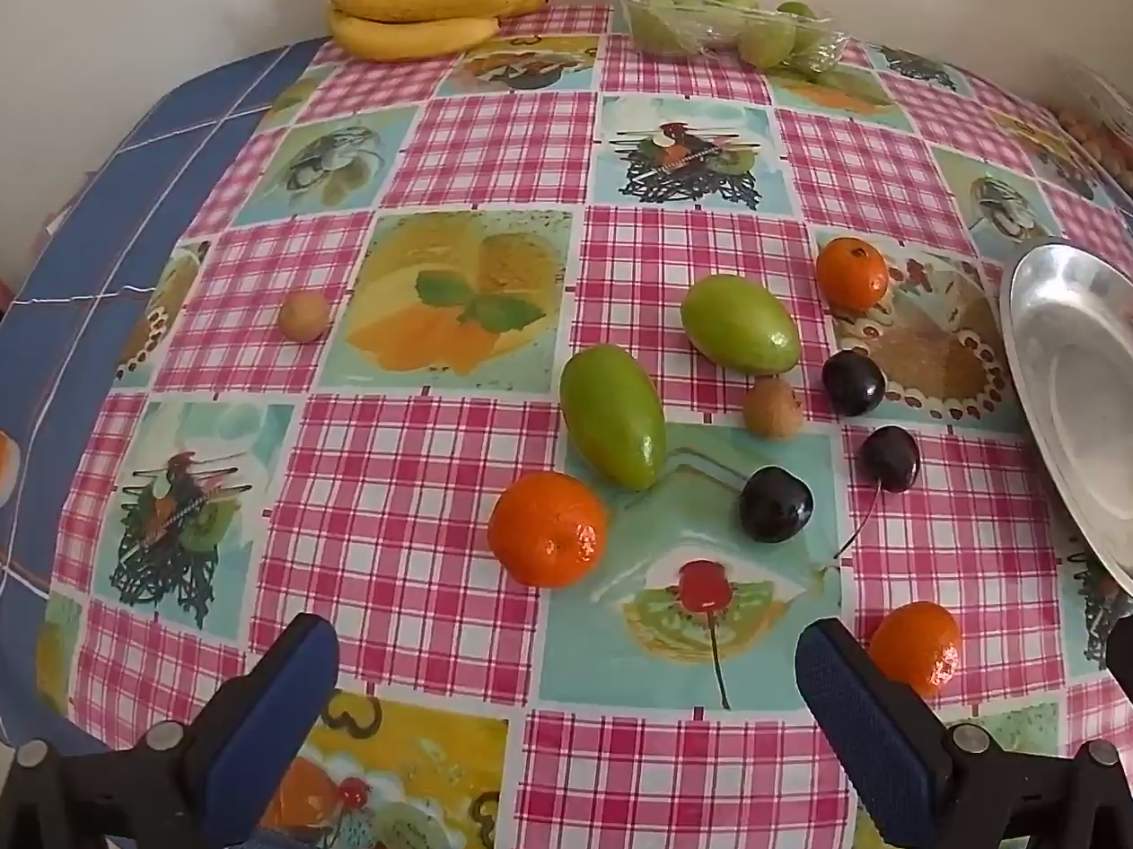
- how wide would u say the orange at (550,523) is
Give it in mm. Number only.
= 39
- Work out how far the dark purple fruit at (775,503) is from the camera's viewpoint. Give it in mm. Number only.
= 188
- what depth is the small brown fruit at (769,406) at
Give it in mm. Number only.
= 201
